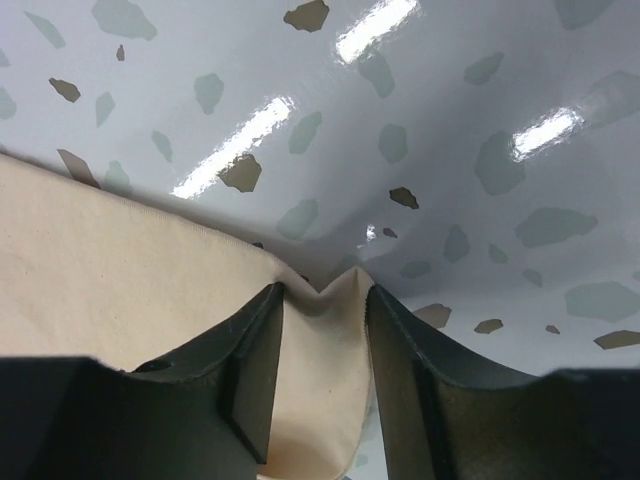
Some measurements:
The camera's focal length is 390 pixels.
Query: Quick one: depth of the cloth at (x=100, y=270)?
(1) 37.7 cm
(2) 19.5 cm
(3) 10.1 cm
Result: (2) 19.5 cm
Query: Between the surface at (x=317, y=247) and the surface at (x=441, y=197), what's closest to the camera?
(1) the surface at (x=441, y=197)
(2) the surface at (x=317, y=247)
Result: (1) the surface at (x=441, y=197)
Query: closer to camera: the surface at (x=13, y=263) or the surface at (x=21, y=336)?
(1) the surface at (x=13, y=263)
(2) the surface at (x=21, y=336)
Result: (1) the surface at (x=13, y=263)
